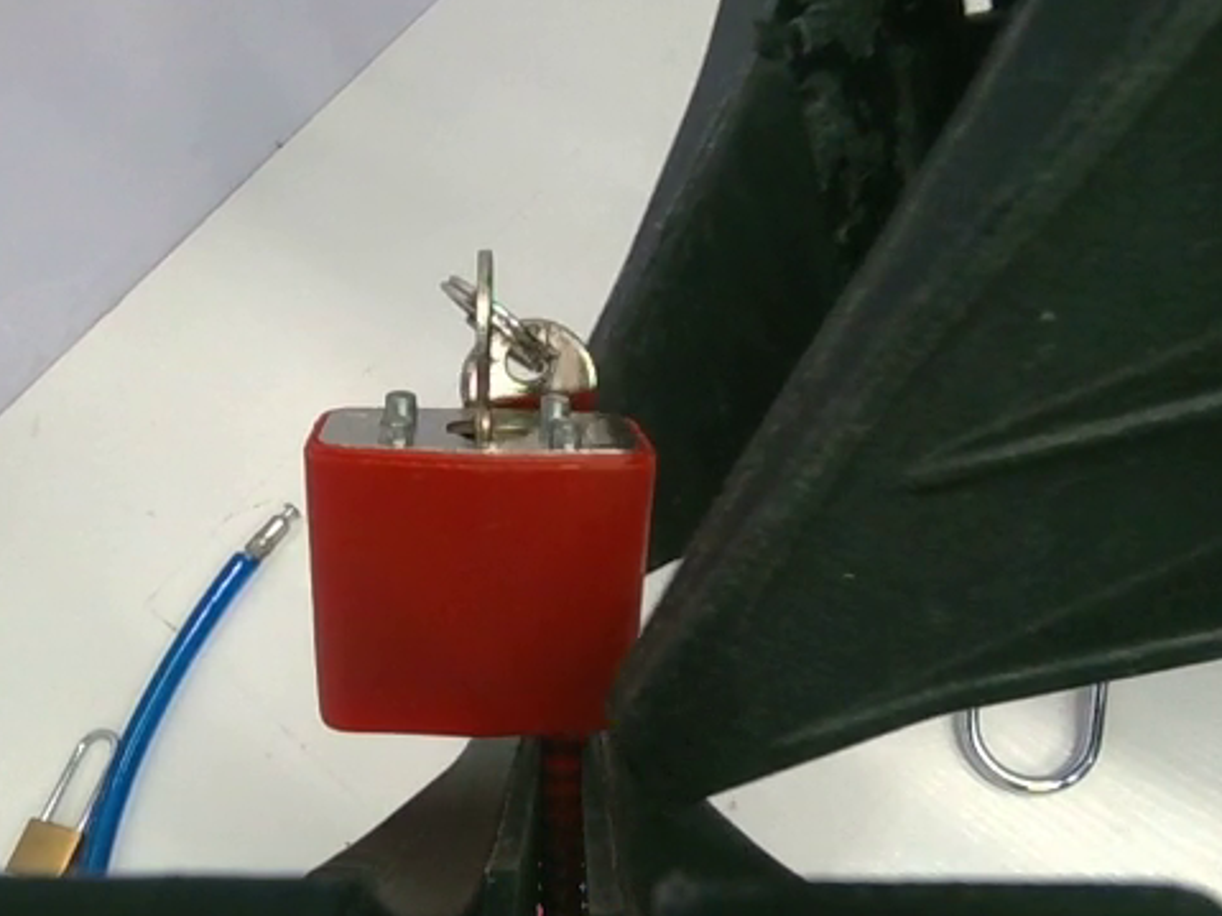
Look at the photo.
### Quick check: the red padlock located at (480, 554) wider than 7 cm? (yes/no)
no

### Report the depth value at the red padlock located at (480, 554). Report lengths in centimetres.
about 9.3 cm

